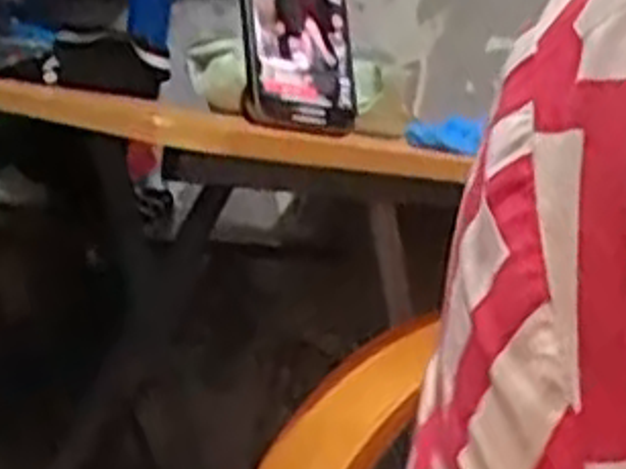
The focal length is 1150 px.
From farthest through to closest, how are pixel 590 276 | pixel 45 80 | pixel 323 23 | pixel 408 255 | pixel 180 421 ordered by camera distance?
pixel 180 421 → pixel 45 80 → pixel 408 255 → pixel 323 23 → pixel 590 276

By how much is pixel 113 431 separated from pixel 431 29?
66.7 cm

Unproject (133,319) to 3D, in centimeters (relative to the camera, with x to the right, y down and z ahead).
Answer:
(-21.2, 10.0, 136.2)

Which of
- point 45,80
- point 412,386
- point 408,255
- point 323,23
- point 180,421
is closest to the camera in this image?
point 412,386

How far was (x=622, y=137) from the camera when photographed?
24.3 cm

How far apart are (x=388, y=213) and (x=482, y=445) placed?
0.636 metres

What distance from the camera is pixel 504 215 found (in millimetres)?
258

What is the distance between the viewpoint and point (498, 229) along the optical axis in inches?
10.16

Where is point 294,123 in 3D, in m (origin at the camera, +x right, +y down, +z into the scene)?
(-0.012, -0.071, 0.732)

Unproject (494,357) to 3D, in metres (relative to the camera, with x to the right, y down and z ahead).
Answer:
(0.040, 0.027, 0.255)

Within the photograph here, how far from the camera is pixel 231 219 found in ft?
4.719

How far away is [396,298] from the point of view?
3.142 feet

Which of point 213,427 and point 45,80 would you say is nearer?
point 45,80

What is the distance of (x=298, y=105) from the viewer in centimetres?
73.7

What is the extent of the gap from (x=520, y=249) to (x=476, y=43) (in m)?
1.267

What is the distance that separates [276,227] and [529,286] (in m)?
1.283

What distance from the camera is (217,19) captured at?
1.895 m

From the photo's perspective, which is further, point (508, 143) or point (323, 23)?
point (323, 23)

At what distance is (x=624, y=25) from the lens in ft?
0.814

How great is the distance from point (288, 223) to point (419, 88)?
0.249 meters

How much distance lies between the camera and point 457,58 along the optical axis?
1.487 meters

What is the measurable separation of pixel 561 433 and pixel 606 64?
8.1 centimetres
